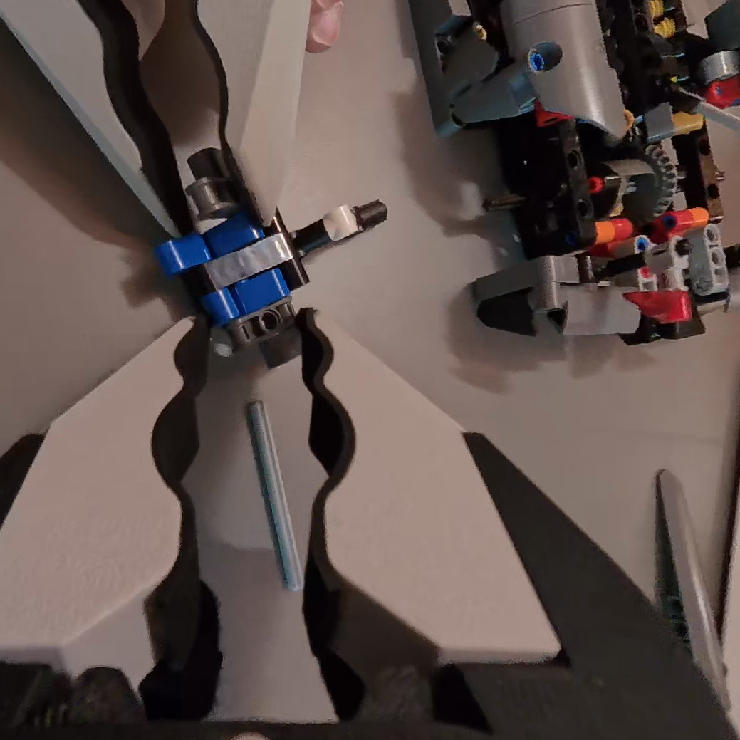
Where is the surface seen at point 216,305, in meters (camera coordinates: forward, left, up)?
(0.142, 0.040, 0.017)

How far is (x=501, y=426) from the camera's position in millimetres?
214

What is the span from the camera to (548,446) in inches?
8.87

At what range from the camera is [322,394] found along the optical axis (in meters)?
0.104

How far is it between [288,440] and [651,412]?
158 mm

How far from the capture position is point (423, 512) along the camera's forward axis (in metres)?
0.083

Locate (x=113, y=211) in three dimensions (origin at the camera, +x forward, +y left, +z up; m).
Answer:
(0.147, 0.071, 0.044)

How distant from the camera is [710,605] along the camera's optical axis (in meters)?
0.267

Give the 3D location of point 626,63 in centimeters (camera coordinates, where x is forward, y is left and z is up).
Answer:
(21.4, -8.2, 10.2)

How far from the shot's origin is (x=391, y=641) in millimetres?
69

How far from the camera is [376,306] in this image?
190 mm

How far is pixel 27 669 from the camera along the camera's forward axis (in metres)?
0.054

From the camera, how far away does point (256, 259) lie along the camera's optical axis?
14.5cm
